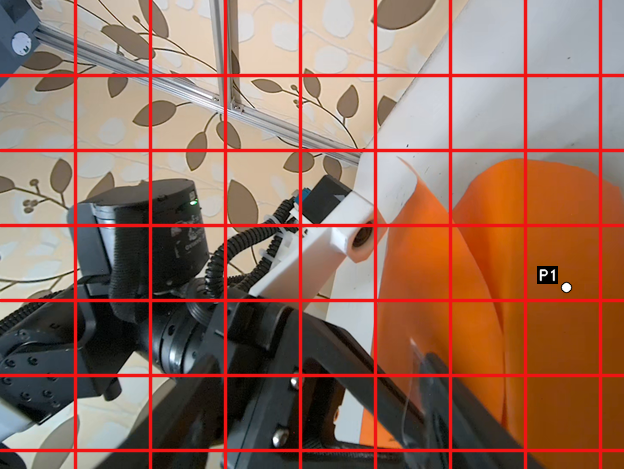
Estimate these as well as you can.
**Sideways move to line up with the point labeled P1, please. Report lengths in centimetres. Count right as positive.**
+10

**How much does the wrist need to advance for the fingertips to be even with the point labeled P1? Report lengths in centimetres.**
3

